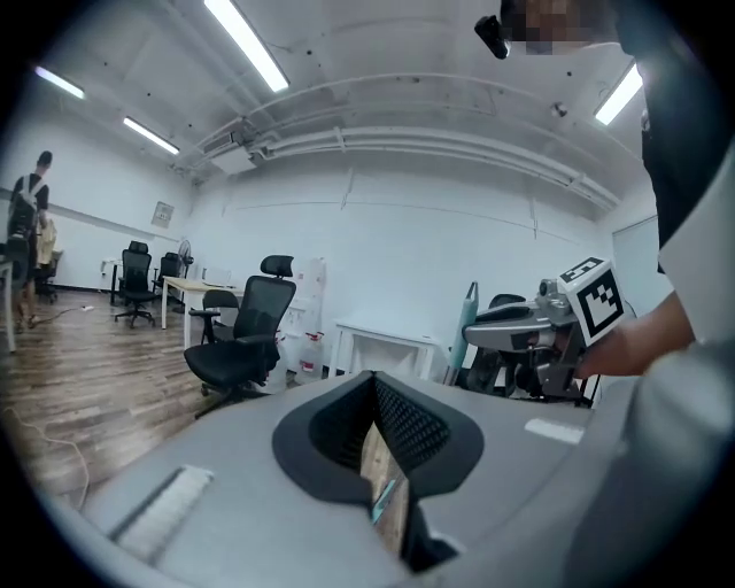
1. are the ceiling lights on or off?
the ceiling lights are on.
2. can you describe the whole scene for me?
a gripper with dark, textured fingers is in the foreground, and on the right someone is holding another gripper device with a black and white marker cube on it. behind them is a white room with a wood-look floor, black mesh office chairs and light tables. another person stands far off on the left, and there are pipes and long lights along the ceiling.
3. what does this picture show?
it's a fisheye view from a gripper in a white-walled office or workshop, with black office chairs, tables and a couple of people around.
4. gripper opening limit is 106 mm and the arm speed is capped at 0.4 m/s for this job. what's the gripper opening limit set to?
the gripper opening limit is 106 mm.
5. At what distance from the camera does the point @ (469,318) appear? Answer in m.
0.20
